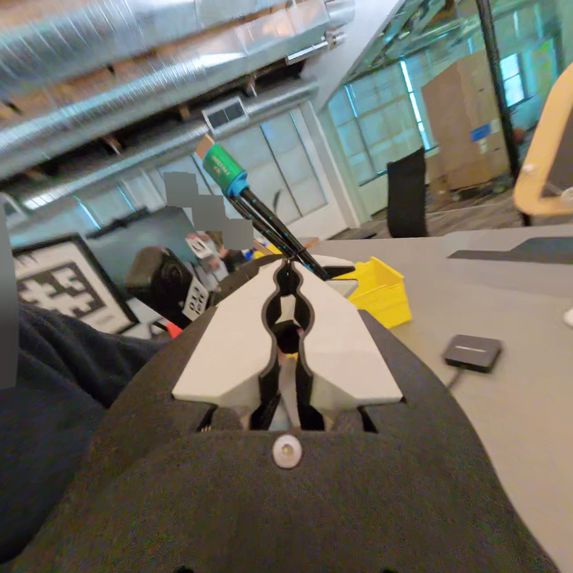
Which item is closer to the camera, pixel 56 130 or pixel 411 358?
pixel 411 358

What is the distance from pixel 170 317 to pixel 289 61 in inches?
171.83

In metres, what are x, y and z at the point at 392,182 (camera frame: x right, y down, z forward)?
(0.636, -0.627, 1.445)

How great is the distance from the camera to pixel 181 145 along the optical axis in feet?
13.24

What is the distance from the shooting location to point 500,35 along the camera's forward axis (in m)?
3.62

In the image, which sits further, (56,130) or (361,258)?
(56,130)

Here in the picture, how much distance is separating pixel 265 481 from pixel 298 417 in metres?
0.41

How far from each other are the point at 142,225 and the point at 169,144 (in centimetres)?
155.1

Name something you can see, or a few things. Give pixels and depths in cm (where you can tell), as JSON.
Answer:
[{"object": "doubled cable", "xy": [269, 226]}, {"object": "yellow bin", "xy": [381, 291], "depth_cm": 47.7}, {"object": "switch", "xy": [472, 352], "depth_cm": 35.0}, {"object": "grey table", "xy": [496, 434], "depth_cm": 26.0}, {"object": "dark sleeve", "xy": [62, 356], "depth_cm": 28.9}]

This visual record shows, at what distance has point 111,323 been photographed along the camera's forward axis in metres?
0.70

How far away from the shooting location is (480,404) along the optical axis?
294 mm

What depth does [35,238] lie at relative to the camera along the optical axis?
420.1cm

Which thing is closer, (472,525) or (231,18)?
(472,525)

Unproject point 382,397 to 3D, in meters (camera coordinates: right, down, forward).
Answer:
(0.026, 0.030, 0.064)

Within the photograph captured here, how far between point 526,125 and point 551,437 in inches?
243.74

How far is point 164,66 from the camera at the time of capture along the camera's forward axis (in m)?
2.55

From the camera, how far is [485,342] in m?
0.36

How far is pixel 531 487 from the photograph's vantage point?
213 mm
